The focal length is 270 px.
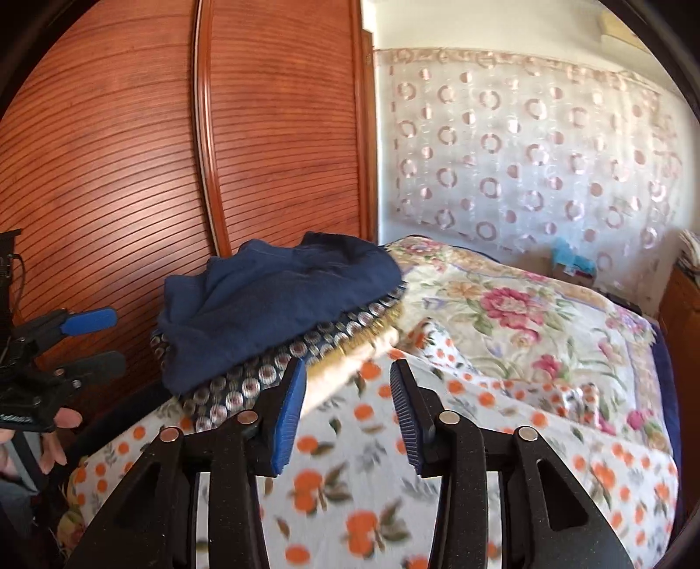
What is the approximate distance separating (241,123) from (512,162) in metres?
1.58

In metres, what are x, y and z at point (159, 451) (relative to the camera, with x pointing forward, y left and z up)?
(0.060, 0.057, -0.046)

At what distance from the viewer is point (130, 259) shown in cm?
71.2

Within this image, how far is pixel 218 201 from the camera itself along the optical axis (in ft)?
2.95

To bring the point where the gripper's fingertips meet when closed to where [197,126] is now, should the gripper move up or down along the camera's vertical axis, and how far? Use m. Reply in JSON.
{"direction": "up", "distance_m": 0.648}

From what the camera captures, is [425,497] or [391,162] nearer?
[425,497]

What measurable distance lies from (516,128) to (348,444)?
6.285 ft

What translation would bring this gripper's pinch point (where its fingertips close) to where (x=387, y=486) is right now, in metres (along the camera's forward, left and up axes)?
(0.114, -0.043, -0.162)

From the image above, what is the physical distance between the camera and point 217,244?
3.162 ft

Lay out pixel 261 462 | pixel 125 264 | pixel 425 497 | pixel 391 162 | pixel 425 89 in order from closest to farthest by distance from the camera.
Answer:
pixel 261 462, pixel 425 497, pixel 125 264, pixel 425 89, pixel 391 162

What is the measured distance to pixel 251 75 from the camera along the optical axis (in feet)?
2.53

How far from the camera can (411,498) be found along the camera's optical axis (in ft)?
0.75

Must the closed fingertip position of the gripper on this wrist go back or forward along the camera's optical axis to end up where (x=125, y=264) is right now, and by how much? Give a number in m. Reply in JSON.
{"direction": "forward", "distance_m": 0.572}

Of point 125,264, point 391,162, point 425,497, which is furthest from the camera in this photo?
point 391,162

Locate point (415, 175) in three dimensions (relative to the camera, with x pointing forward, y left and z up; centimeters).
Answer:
(183.9, -51.0, 91.5)

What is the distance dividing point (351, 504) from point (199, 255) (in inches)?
38.60

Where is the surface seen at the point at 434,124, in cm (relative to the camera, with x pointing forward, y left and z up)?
(156.8, -61.2, 122.8)

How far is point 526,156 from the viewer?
4.266 feet

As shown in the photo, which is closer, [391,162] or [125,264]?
[125,264]

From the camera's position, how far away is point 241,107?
0.82m

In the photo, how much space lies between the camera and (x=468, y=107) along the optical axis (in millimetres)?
1364

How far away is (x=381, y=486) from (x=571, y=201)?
1893mm

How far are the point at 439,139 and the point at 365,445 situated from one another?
194.1 cm

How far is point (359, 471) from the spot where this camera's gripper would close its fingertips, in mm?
202

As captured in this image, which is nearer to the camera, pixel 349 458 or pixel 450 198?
pixel 349 458

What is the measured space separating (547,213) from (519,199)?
0.21m

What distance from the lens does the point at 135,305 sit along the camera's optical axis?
2.499ft
